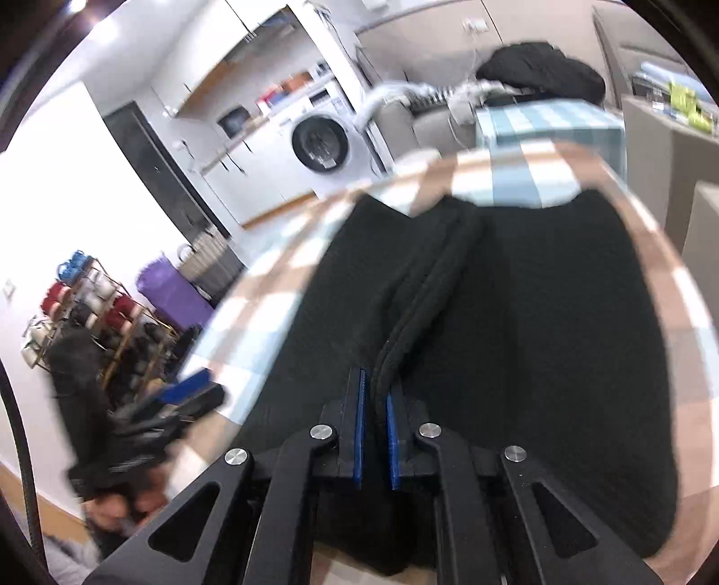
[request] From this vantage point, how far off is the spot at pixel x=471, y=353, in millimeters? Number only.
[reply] 176
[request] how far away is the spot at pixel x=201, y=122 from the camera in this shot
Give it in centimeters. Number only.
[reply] 196.6
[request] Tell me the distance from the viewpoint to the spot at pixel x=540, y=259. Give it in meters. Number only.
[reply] 0.202
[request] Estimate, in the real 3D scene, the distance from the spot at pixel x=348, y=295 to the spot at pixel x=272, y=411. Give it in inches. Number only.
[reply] 5.4
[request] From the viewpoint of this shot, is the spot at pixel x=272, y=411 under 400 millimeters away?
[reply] Yes.
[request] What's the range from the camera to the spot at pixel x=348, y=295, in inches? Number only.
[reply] 11.0
